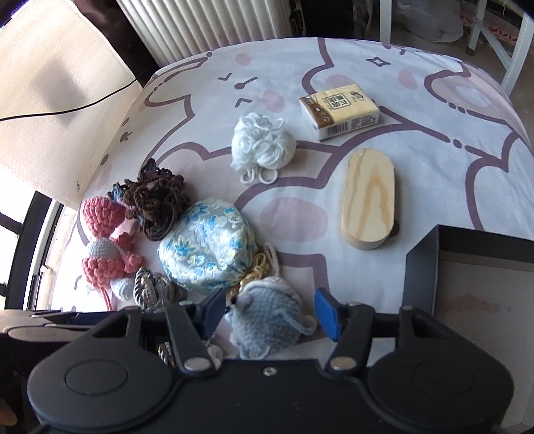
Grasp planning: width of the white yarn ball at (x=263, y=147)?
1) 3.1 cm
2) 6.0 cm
2)
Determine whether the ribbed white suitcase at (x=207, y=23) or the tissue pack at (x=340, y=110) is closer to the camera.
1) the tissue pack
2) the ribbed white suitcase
1)
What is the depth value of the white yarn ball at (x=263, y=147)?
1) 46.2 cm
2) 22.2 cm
2)
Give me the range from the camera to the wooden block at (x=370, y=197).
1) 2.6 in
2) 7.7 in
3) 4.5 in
2)
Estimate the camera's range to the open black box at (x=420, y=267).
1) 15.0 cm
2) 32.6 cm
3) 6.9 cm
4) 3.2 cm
1)
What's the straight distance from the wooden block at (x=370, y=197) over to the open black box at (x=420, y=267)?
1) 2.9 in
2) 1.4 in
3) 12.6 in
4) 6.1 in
1)
